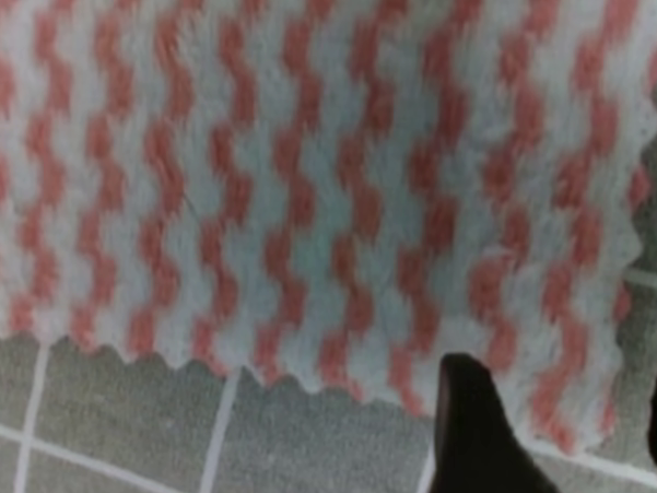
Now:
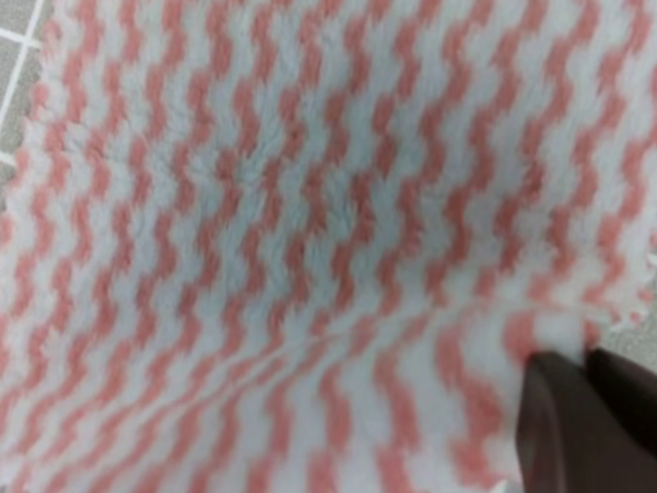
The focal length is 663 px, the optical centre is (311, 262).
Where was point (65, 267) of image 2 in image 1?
out of view
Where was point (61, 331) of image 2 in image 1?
out of view
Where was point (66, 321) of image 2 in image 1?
out of view
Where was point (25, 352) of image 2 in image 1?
out of view
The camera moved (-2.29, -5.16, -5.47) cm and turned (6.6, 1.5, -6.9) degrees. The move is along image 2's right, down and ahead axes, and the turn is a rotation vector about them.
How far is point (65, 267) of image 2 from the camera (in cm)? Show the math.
In image 1: out of view, so can't triangulate
Estimated depth ≈ 19.1 cm
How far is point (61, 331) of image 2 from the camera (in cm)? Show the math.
In image 1: out of view, so can't triangulate
Estimated depth ≈ 19.1 cm
